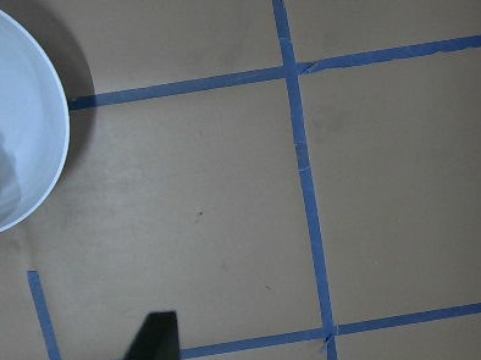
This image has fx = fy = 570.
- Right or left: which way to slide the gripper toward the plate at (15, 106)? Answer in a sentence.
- With respect to the fingers, the plate at (15, 106) is located on the left.
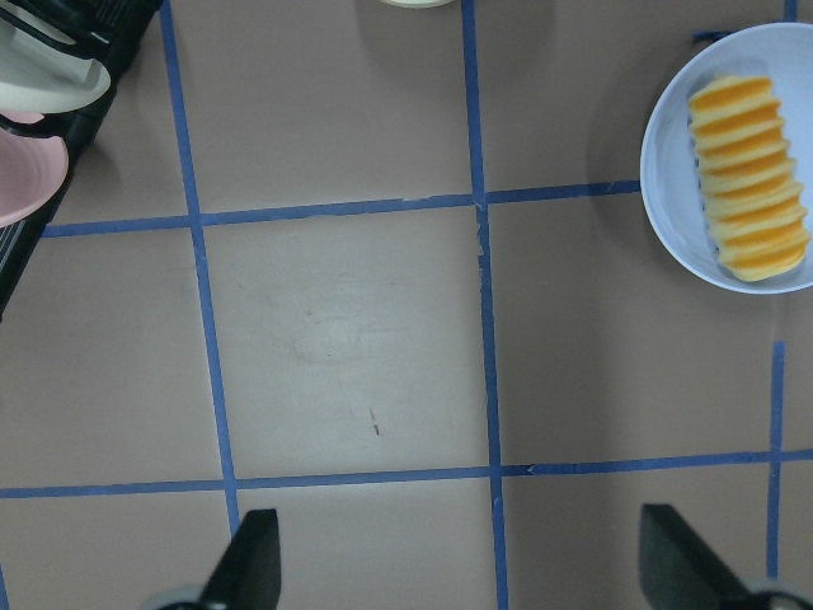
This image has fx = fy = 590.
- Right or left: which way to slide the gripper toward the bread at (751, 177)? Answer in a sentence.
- With respect to the fingers, the bread at (751, 177) is located on the right.
